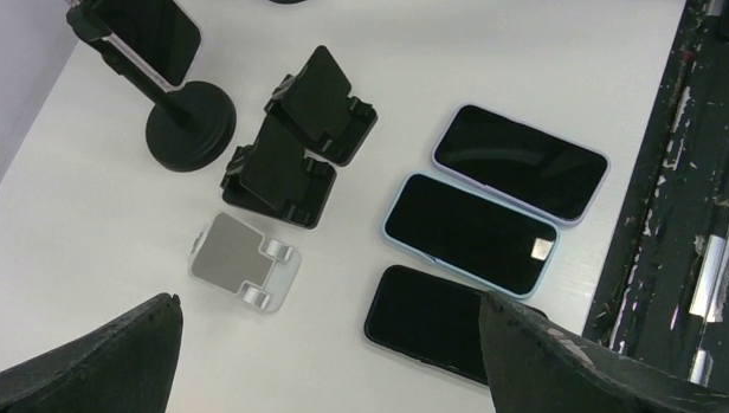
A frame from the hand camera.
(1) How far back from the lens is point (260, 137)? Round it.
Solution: Its depth is about 45 centimetres.
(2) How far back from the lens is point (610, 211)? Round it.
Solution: Its depth is about 46 centimetres.
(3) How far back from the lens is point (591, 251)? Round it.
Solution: Its depth is about 45 centimetres.
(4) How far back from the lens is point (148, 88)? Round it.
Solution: Its depth is about 51 centimetres.
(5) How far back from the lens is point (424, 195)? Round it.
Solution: Its depth is about 49 centimetres.
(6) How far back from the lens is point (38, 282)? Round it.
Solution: Its depth is about 57 centimetres.
